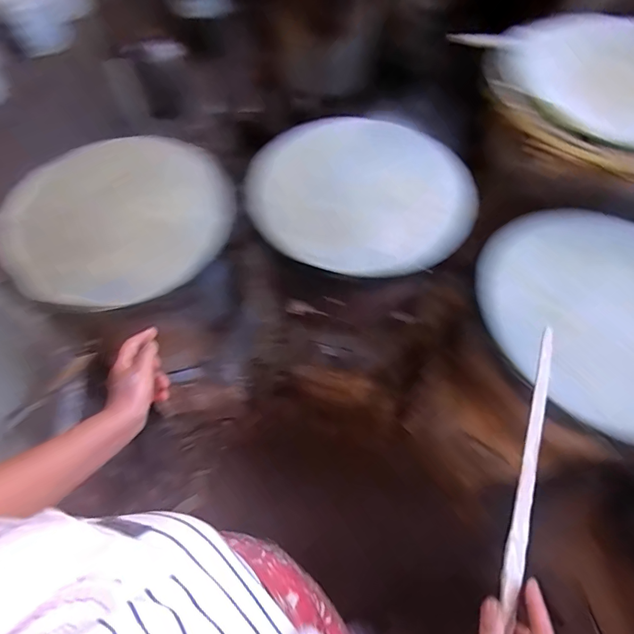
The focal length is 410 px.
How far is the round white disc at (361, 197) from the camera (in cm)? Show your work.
Endpoints: (244, 200), (479, 202)
Real size: about 41.5 cm
Size in pixels = sqrt((479 - 244)^2 + (202 - 200)^2) = 235 px
Distance from the camera = focal length * real size / size in pixels = 410 * 41.5 / 235 = 72.4 cm
